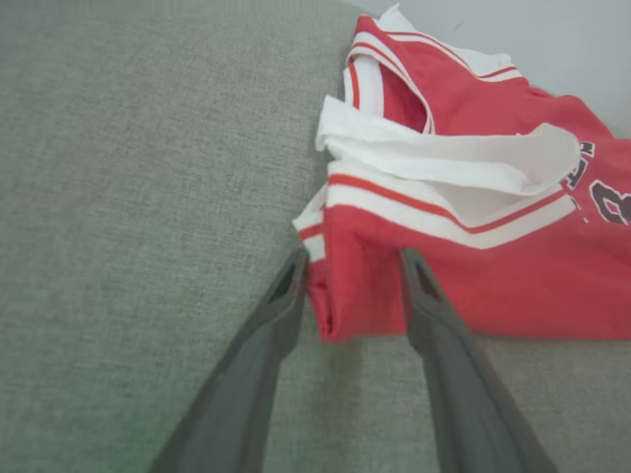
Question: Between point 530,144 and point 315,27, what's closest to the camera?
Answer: point 530,144

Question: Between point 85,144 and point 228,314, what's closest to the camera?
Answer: point 228,314

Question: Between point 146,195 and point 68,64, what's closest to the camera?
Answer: point 146,195

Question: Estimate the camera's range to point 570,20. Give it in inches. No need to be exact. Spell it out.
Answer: nineteen inches

